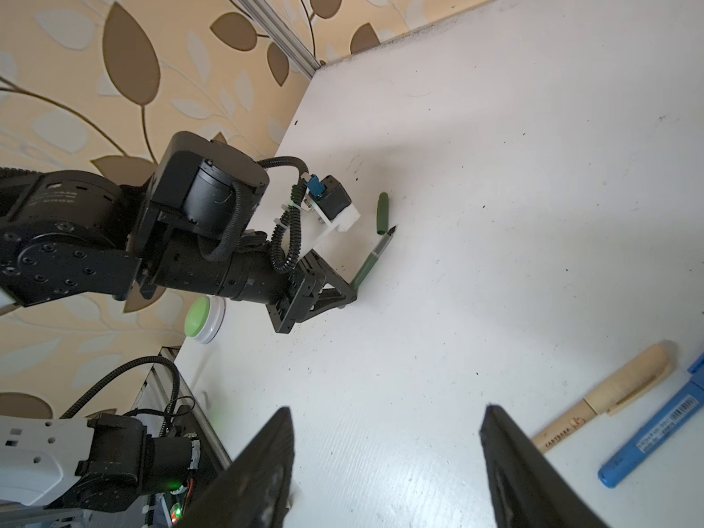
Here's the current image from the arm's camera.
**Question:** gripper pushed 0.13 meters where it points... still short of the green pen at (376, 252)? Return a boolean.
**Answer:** true

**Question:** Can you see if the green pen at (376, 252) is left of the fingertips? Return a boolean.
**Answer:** true

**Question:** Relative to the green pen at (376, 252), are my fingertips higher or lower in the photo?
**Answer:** lower

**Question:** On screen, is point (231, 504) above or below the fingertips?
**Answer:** below

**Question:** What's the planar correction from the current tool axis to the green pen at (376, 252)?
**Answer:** left 0.011 meters, down 0.084 meters

